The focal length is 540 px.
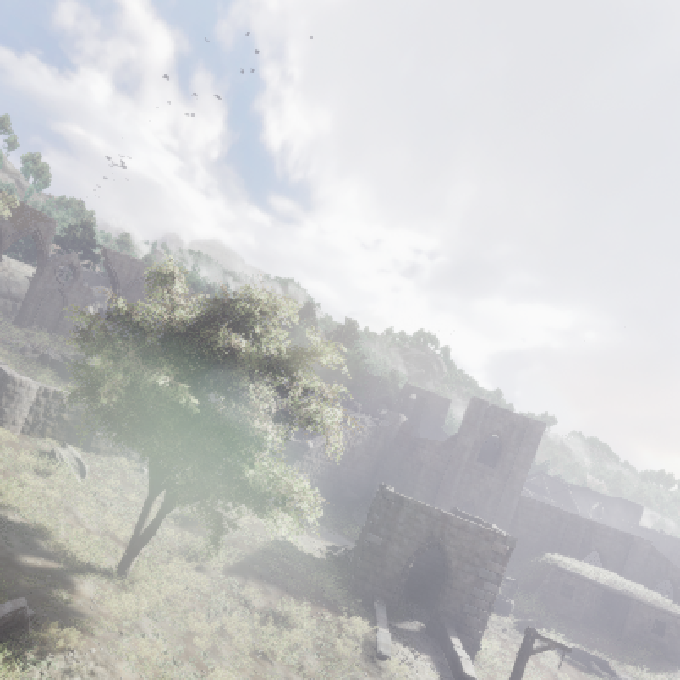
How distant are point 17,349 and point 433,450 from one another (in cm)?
3245

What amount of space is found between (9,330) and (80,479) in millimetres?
24736

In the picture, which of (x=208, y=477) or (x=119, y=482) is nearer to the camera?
(x=208, y=477)

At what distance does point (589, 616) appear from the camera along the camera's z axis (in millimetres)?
34712

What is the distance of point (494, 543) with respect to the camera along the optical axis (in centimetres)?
2379

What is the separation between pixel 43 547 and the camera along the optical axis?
1472 cm

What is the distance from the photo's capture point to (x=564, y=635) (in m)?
30.3

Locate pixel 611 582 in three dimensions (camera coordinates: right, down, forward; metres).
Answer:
(17.26, 15.83, 35.60)

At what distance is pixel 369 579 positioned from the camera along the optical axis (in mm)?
23652

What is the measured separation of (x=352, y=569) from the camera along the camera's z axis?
25.4 metres

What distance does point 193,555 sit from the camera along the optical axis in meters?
19.7

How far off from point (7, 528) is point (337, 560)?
1777 cm

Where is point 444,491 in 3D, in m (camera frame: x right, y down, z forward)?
(8.21, 12.48, 43.91)

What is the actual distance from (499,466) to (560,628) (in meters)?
13.9

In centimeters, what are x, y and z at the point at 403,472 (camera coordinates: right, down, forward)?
(505, 1121, 4463)

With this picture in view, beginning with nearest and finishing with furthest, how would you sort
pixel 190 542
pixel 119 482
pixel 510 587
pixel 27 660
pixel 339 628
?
pixel 27 660
pixel 339 628
pixel 190 542
pixel 119 482
pixel 510 587

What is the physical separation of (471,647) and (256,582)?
1037cm

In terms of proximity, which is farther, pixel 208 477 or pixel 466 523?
pixel 466 523

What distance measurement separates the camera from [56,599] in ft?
41.4

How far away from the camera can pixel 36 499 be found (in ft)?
57.5

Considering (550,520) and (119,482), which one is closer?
(119,482)

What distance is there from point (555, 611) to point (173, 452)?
30.8m

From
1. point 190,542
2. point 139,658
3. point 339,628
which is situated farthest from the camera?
point 190,542
